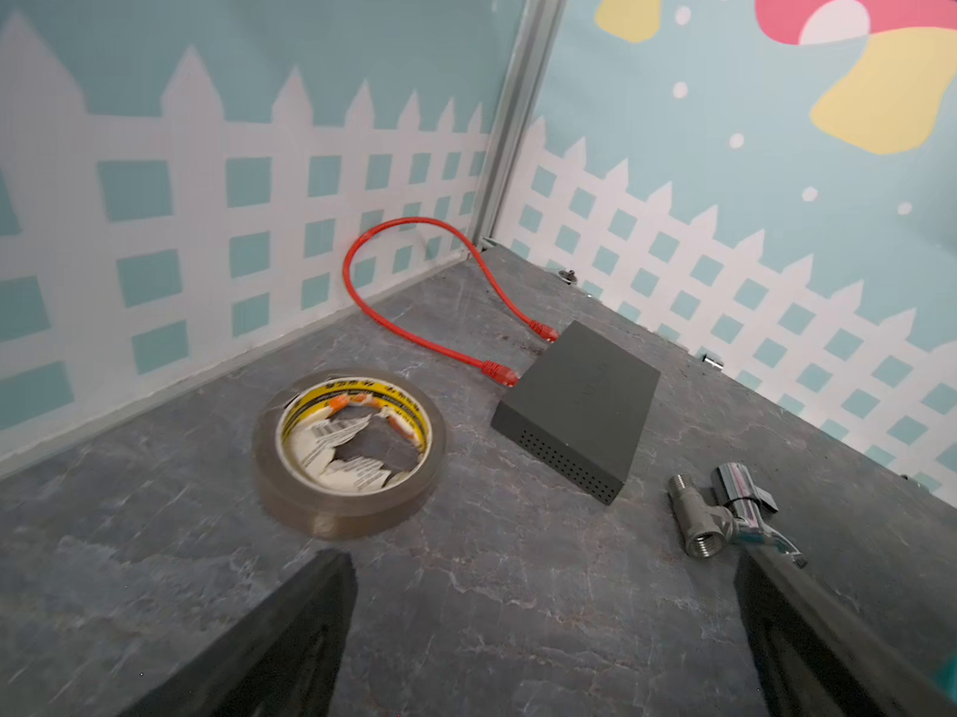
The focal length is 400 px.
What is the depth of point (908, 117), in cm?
39.3
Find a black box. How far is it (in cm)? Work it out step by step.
Position in the image: (576, 409)
Edges: (530, 368), (638, 442)
Span in the image = sqrt((638 - 530)**2 + (442 - 368)**2) = 131 px
True span ~ 9.9 cm
Distance from the camera = focal length * true span / span in the image = 400 * 9.9 / 131 = 30.2 cm
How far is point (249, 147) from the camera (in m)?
0.250
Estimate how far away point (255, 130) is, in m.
0.249
